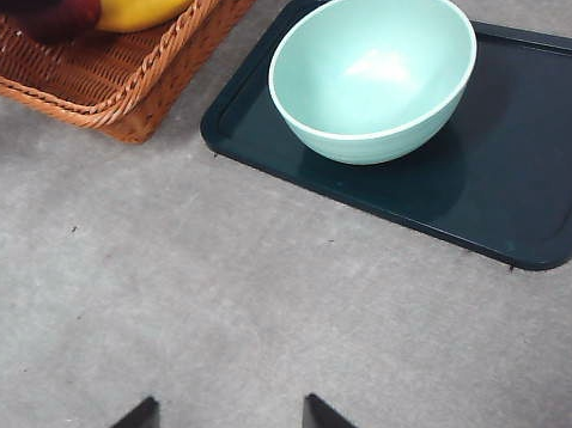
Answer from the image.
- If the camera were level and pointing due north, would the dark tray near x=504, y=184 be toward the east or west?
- East
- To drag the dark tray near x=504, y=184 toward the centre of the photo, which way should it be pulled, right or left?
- Left
